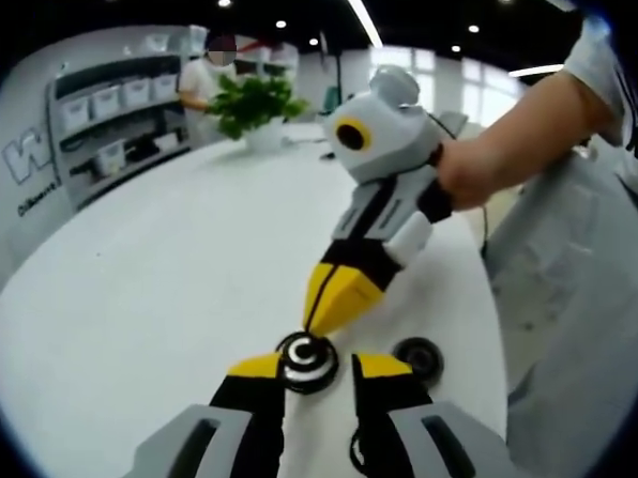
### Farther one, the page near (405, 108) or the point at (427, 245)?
Not visible.

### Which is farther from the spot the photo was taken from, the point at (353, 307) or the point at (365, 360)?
The point at (353, 307).

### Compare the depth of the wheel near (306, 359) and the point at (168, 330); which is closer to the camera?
The wheel near (306, 359).

